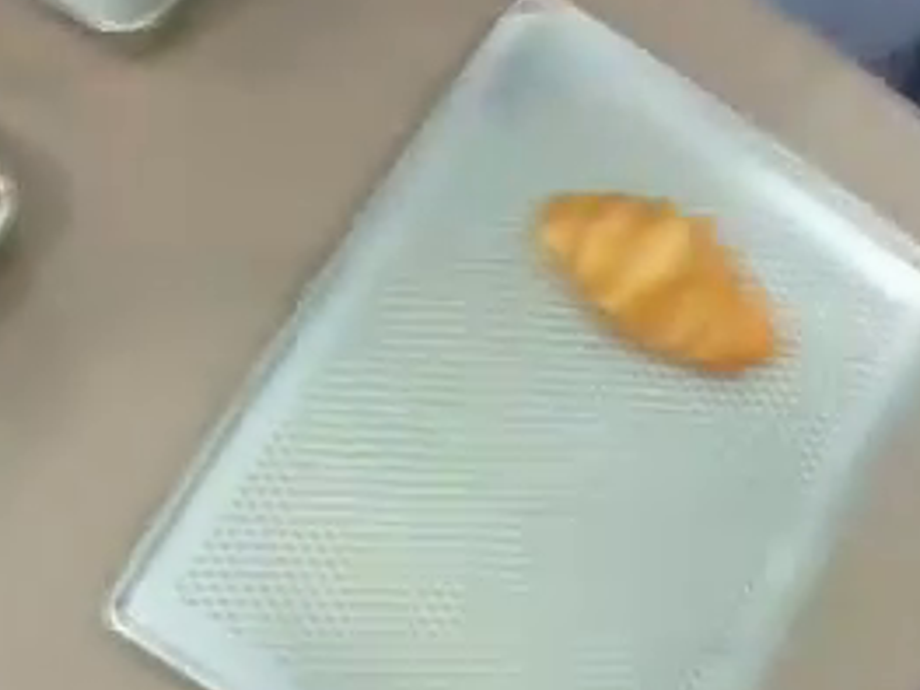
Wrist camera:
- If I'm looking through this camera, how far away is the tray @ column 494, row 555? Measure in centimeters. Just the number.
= 64.3
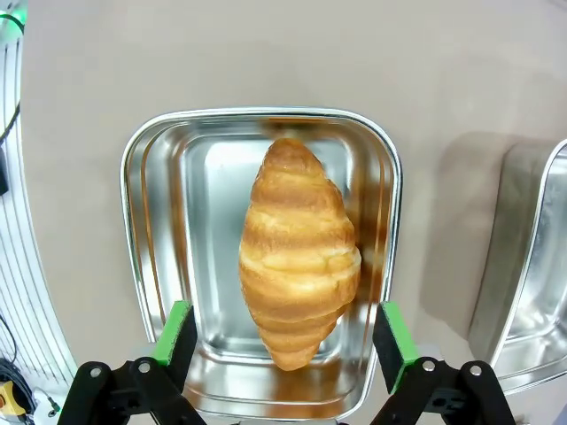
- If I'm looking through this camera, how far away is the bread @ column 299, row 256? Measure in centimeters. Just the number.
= 15.5
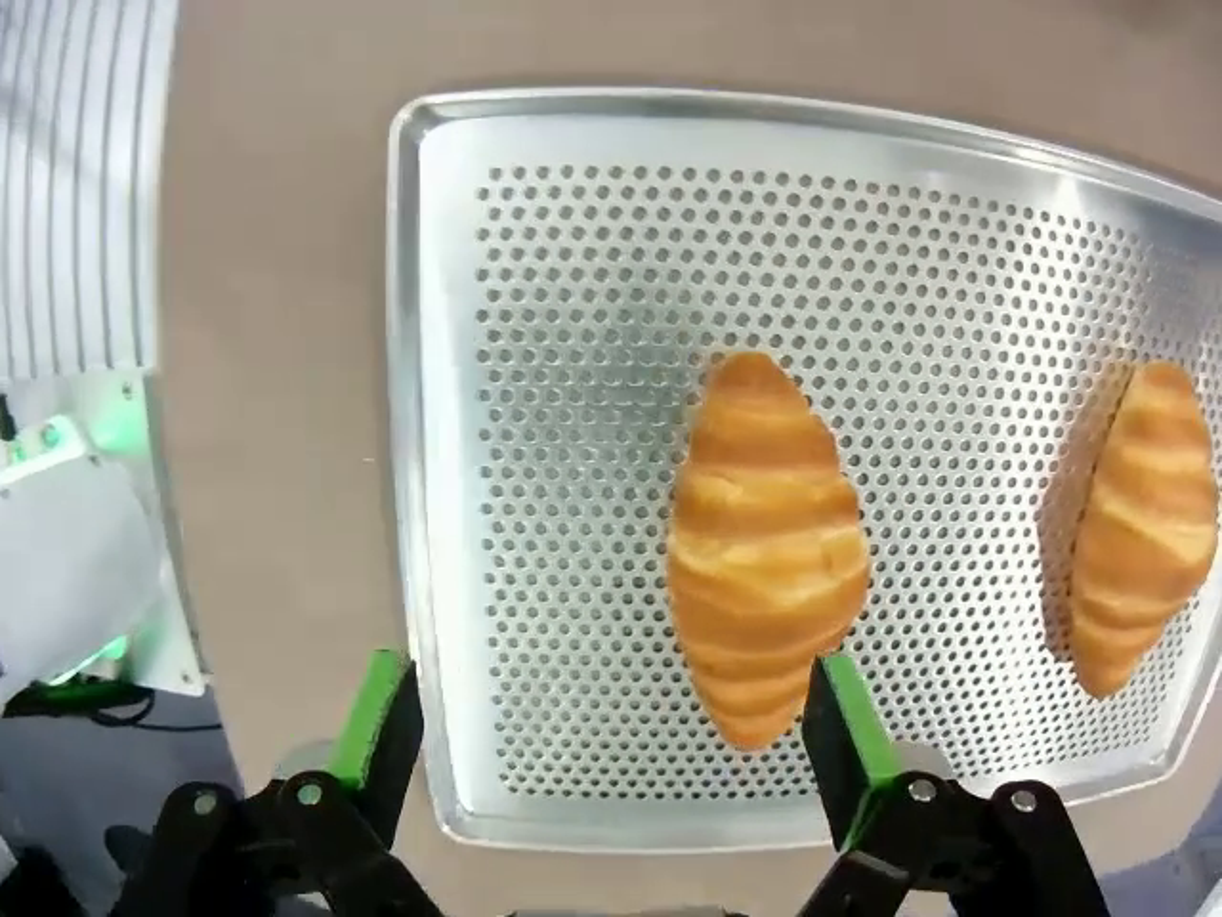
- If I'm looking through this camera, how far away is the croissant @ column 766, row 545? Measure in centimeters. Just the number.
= 20.5
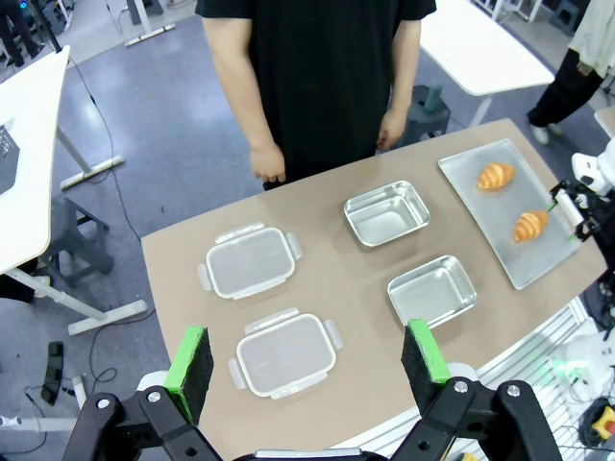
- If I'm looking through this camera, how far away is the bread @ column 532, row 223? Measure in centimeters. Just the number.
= 78.0
